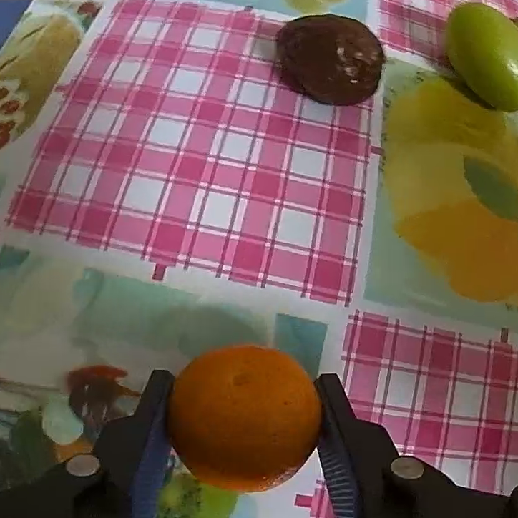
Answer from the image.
I'm about to grab the orange. How wide is it in centimeters? Roughly is fine. 4
